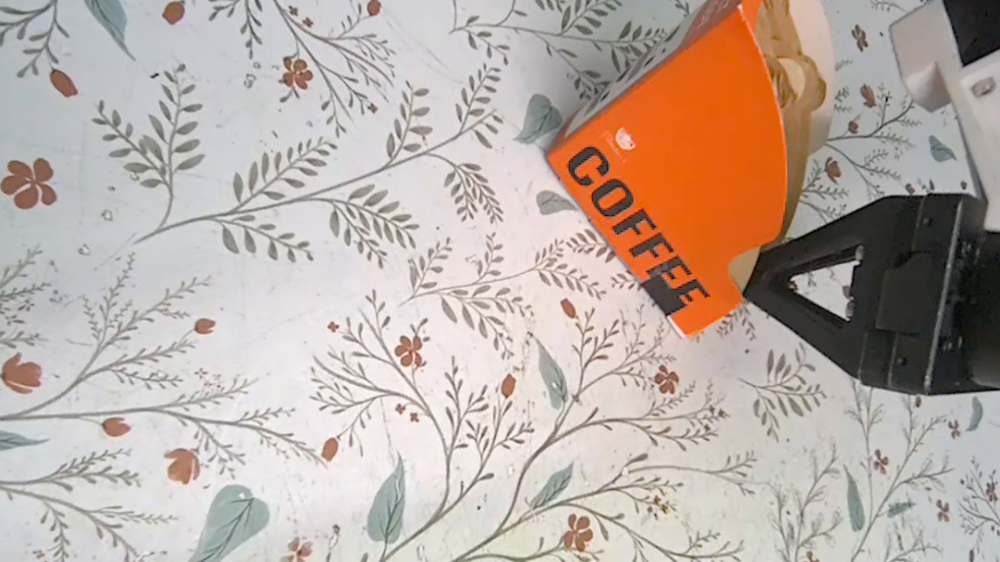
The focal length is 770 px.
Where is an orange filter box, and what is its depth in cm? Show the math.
Pixel: (682, 168)
Edge pixels: (660, 59), (796, 205)
Size in pixels = sqrt((796 - 660)^2 + (205 - 59)^2) = 200 px
Actual size ≈ 7.6 cm
Distance from the camera = focal length * actual size / size in pixels = 770 * 7.6 / 200 = 29.3 cm
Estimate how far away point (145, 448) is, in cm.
26.0
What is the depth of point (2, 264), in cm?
24.8
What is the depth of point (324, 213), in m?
0.306
